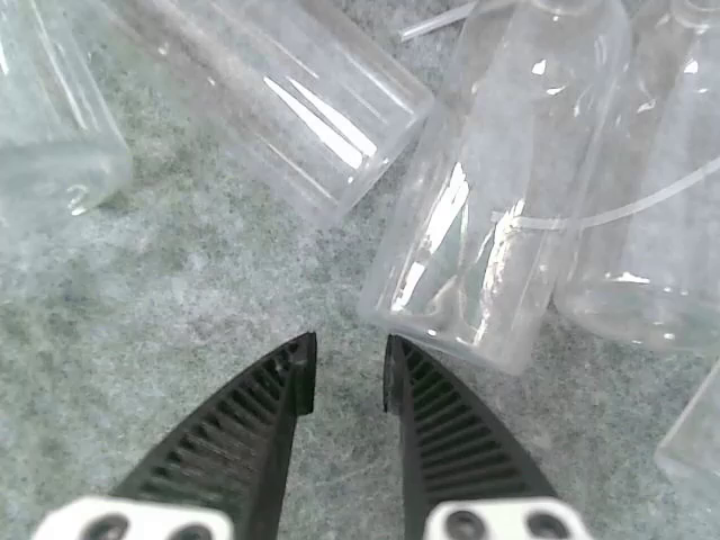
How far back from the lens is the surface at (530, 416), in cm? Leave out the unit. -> 14.4
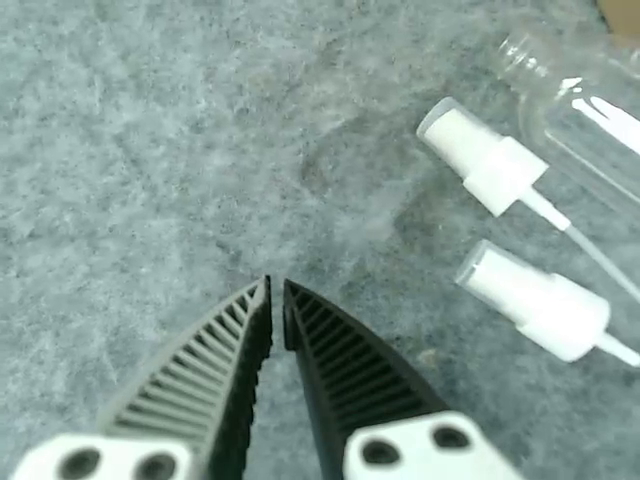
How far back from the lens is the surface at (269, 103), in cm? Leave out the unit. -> 15.7
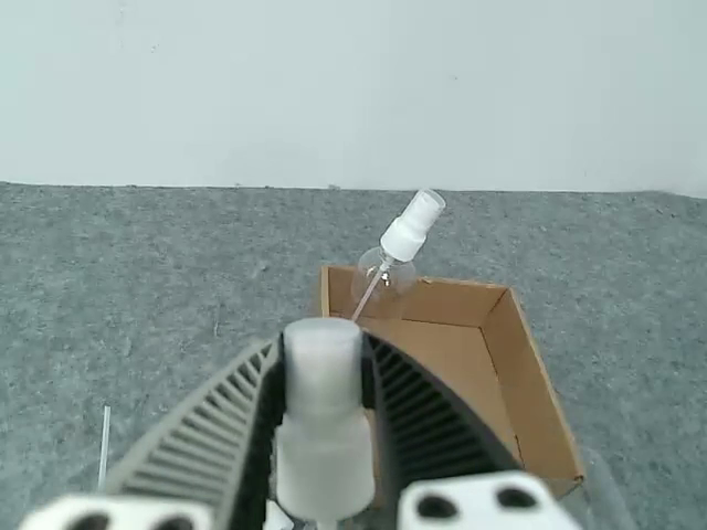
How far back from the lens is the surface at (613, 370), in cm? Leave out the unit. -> 37.4
